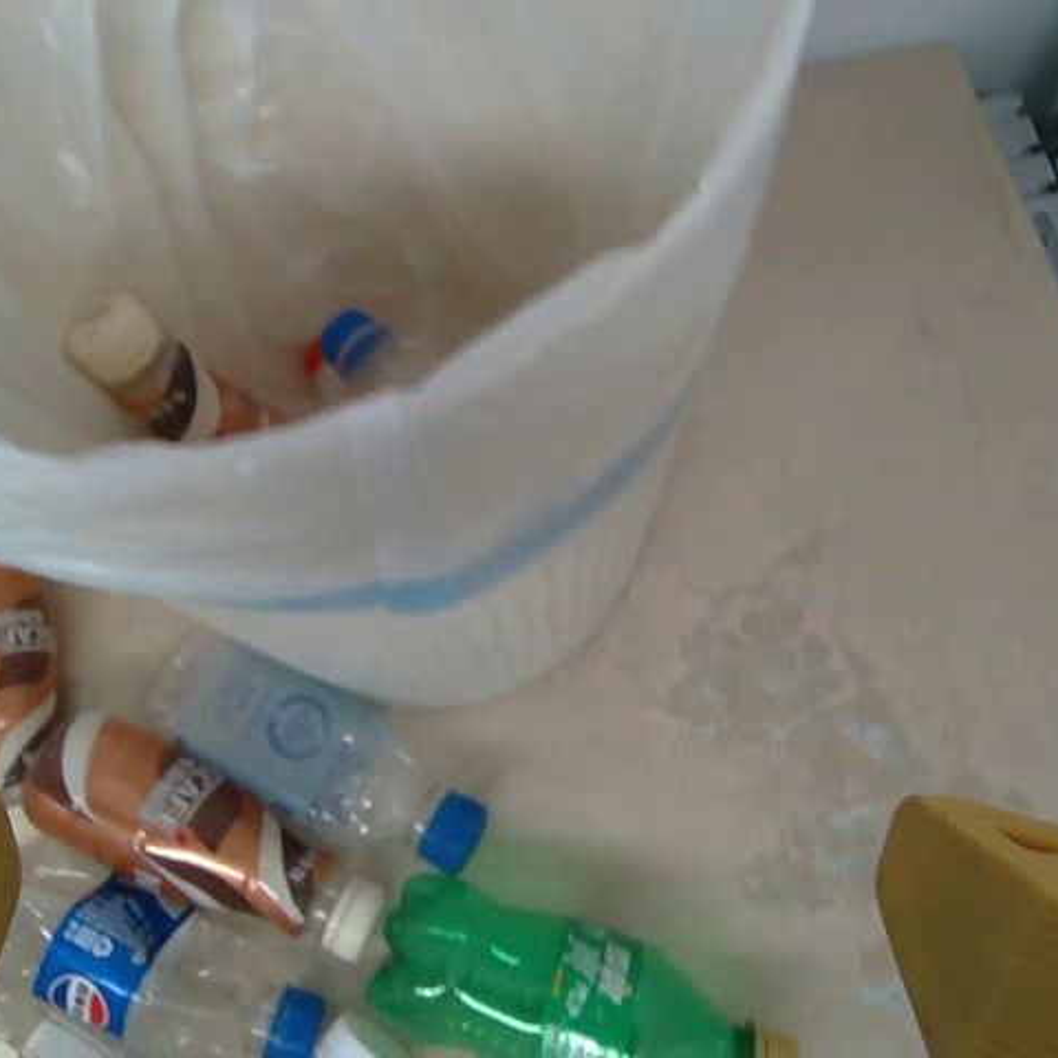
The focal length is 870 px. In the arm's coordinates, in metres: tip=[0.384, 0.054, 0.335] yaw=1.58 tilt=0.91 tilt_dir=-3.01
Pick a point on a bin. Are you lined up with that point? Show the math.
Bin: at (402, 508)
Spot straight below the gripper: (563, 905)
Gap right in the picture ≈ -0.014 m
Gap up in the picture ≈ 0.059 m
Picture right, in the arm's axes = (cos(yaw), sin(yaw)) = (cos(1.58), sin(1.58)) = (-0.009, 1.000)
Picture up, in the arm's axes = (-sin(yaw), cos(yaw)) = (-1.000, -0.009)
Move = gap right × picture right + gap up × picture up = -0.014 × (-0.009, 1.000) + 0.059 × (-1.000, -0.009) = (-0.059, -0.015) m
Target = tip + move = (0.384, 0.054) + (-0.059, -0.015) = (0.325, 0.039) m
Length of the move = √((-0.059)² + (-0.015)²) = 0.061 m
Lined up (within 0.02 m)? 0.061 ≥ 0.02, so no
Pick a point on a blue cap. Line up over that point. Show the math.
Blue cap: at (344, 342)
Spot straight below the gripper: (563, 905)
Gap right in the picture ≈ -0.096 m
Gap up in the picture ≈ 0.266 m
Picture right, in the arm's axes = (cos(yaw), sin(yaw)) = (cos(1.58), sin(1.58)) = (-0.009, 1.000)
Picture up, in the arm's axes = (-sin(yaw), cos(yaw)) = (-1.000, -0.009)
Move = gap right × picture right + gap up × picture up = -0.096 × (-0.009, 1.000) + 0.266 × (-1.000, -0.009) = (-0.265, -0.098) m
Target = tip + move = (0.384, 0.054) + (-0.265, -0.098) = (0.119, -0.044) m
Length of the move = √((-0.265)² + (-0.098)²) = 0.283 m
Lined up before moving (within 0.02 m)? 0.283 ≥ 0.02, so no
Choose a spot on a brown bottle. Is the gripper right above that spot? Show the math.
Brown bottle: at (150, 375)
Spot straight below the gripper: (563, 905)
Gap right in the picture ≈ -0.147 m
Gap up in the picture ≈ 0.190 m
Picture right, in the arm's axes = (cos(yaw), sin(yaw)) = (cos(1.58), sin(1.58)) = (-0.009, 1.000)
Picture up, in the arm's axes = (-sin(yaw), cos(yaw)) = (-1.000, -0.009)
Move = gap right × picture right + gap up × picture up = -0.147 × (-0.009, 1.000) + 0.190 × (-1.000, -0.009) = (-0.189, -0.149) m
Target = tip + move = (0.384, 0.054) + (-0.189, -0.149) = (0.195, -0.095) m
Length of the move = √((-0.189)² + (-0.149)²) = 0.241 m
Lined up (within 0.02 m)? 0.241 ≥ 0.02, so no
